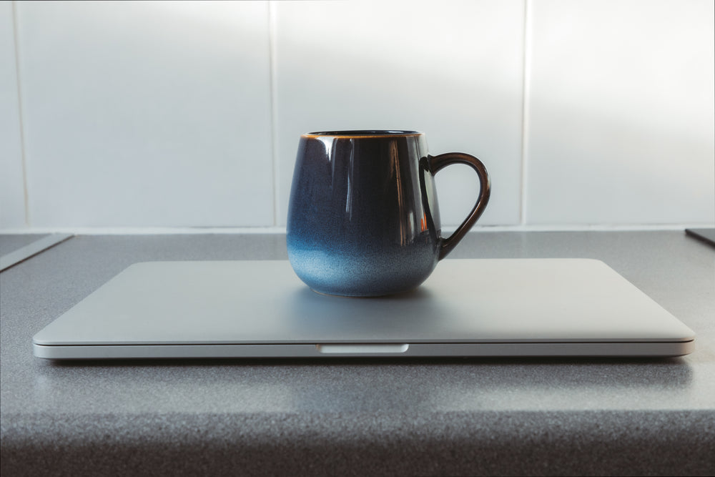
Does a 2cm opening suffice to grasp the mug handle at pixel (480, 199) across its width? No
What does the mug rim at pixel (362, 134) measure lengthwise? Around 6.9cm
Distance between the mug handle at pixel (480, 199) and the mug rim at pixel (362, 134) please Around 7.8cm
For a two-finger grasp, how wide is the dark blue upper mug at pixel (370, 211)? Around 11.5cm
